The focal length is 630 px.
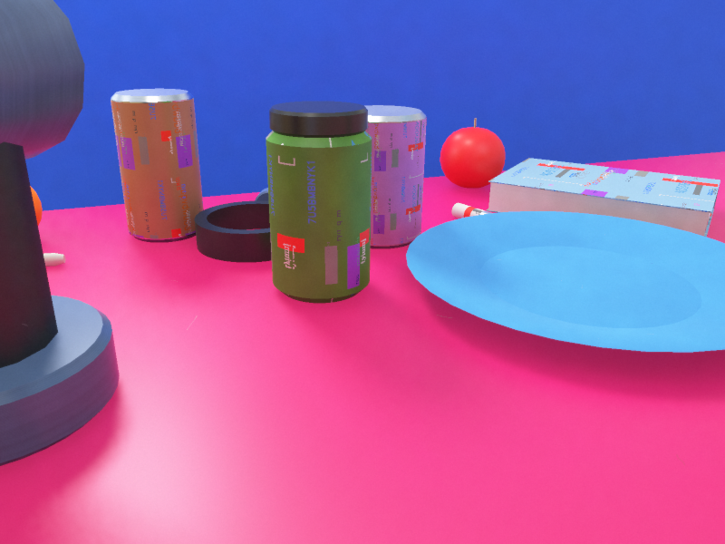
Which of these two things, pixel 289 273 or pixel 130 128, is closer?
pixel 289 273

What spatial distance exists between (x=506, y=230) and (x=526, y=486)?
313 mm

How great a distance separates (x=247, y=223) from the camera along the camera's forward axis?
1.889ft

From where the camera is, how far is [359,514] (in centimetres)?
24.7

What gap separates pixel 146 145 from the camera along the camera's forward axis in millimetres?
507

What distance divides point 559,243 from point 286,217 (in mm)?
251

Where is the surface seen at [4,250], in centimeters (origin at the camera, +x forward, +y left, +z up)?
(27.0, 15.3, 0.9)

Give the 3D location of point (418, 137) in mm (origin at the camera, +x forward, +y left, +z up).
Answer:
(507, -45, 108)

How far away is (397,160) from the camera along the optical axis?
0.502 meters

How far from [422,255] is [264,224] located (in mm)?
174

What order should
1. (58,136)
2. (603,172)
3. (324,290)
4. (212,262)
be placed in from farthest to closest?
(603,172) → (212,262) → (324,290) → (58,136)

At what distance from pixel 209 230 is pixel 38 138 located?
8.57 inches

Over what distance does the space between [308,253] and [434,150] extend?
2.598 ft

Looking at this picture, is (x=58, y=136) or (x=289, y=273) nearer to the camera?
(x=58, y=136)

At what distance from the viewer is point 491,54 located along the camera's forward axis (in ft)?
3.709

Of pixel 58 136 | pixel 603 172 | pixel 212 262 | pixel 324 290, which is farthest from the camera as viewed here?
pixel 603 172

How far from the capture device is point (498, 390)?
0.331 m

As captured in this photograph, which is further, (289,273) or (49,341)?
(289,273)

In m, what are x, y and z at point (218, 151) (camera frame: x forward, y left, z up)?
(1.012, 0.230, 0.193)

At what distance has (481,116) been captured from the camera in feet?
3.829

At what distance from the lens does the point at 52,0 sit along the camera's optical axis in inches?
11.20

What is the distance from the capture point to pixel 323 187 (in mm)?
394

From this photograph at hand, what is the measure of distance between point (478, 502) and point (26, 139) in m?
0.247
